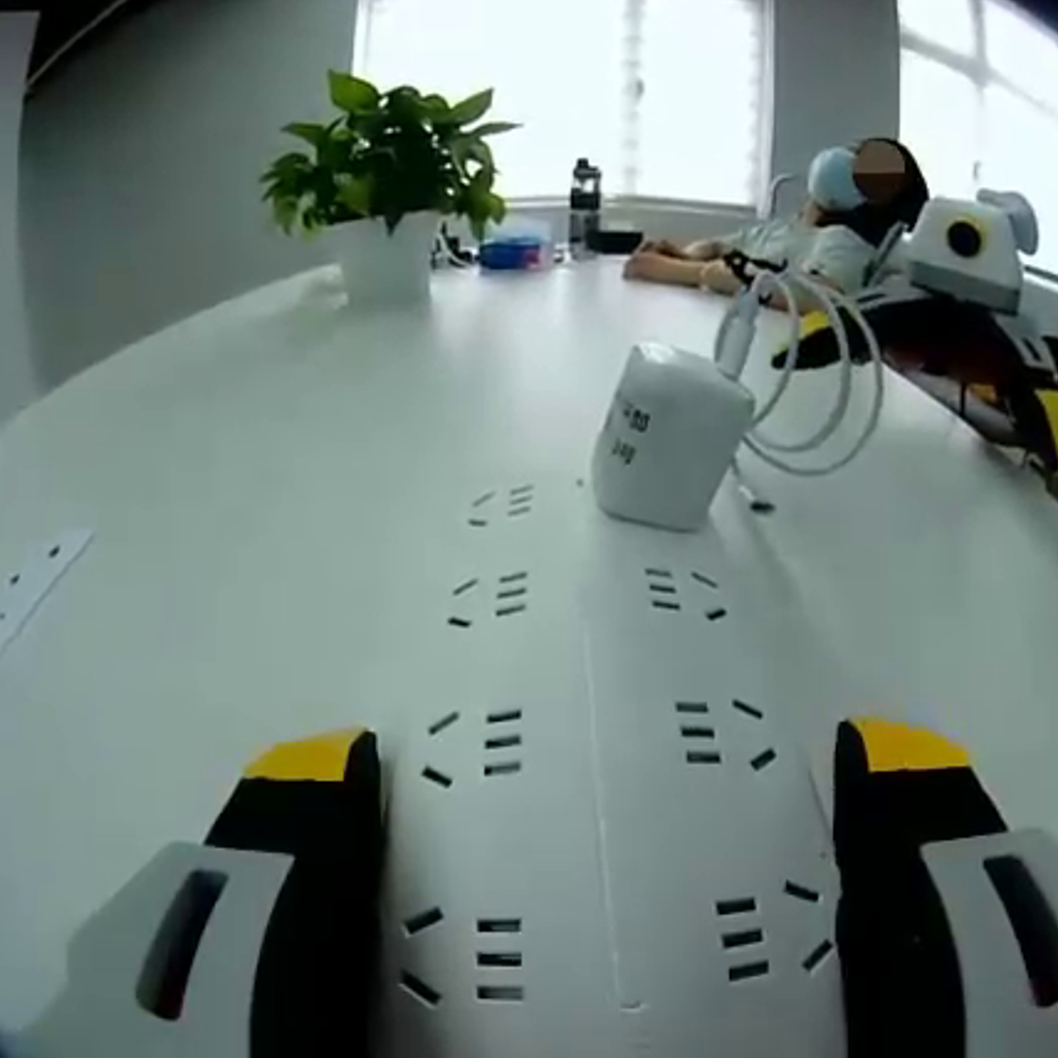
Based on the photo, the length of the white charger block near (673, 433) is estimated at 5.5 cm.
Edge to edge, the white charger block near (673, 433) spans 3.9 cm.
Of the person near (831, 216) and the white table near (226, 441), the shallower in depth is the white table.
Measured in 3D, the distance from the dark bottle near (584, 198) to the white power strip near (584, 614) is 118.0 cm.
